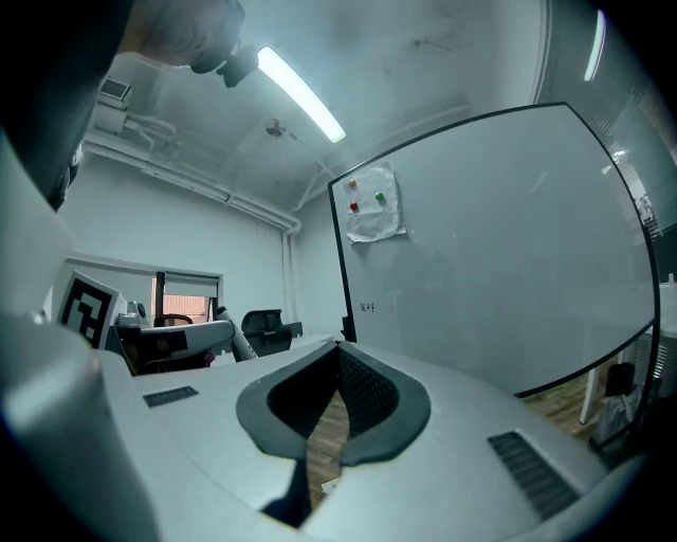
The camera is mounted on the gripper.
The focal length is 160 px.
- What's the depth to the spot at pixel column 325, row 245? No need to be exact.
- about 2.8 m
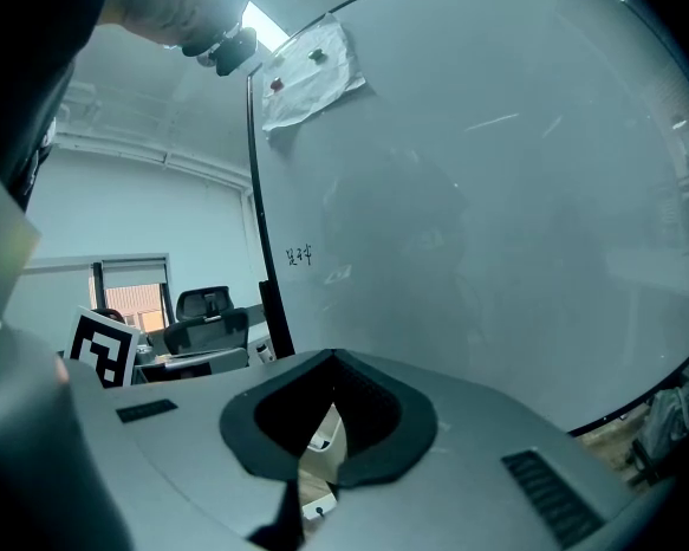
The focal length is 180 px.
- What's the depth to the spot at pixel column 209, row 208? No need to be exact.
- about 1.9 m
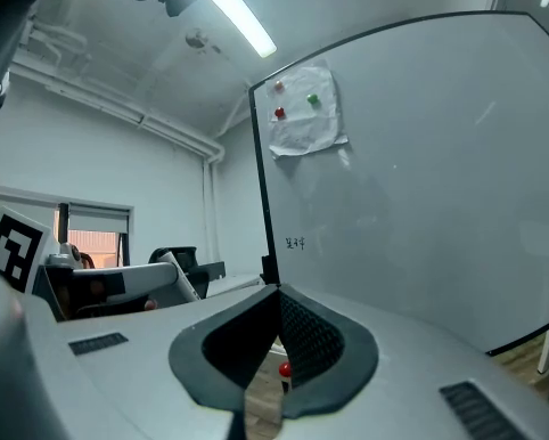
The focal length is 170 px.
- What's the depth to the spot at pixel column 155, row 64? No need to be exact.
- about 1.5 m
